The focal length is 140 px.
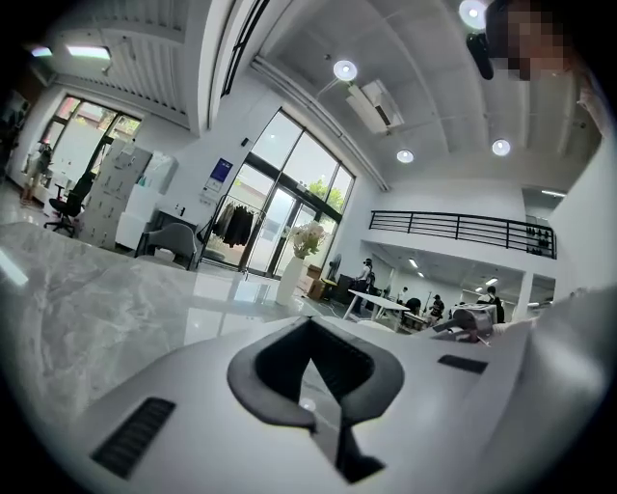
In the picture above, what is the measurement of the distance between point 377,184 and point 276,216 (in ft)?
14.506

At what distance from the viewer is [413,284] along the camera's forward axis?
620.2 centimetres

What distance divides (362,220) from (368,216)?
405mm

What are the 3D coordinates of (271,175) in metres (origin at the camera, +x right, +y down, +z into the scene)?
(-0.948, -1.848, 3.482)

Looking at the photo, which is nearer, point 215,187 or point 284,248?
point 215,187

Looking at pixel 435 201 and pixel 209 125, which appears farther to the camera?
pixel 435 201

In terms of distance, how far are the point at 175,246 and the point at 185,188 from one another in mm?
1934

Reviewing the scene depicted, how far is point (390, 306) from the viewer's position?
5.605 feet

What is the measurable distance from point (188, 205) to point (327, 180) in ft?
12.965

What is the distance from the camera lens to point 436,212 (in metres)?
3.705

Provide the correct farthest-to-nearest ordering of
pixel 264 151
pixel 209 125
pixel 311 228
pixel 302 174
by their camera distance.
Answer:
pixel 302 174 > pixel 264 151 > pixel 209 125 > pixel 311 228

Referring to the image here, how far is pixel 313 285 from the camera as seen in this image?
12.181 ft

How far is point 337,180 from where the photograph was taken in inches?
187.76

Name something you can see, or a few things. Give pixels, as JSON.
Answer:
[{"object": "railed mezzanine", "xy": [462, 227]}]

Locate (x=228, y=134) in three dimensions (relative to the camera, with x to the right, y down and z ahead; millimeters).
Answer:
(-1748, -2449, 2480)

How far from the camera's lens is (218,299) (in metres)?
0.427

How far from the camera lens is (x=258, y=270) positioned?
3.727 meters

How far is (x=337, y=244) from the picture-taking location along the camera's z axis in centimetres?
466.9
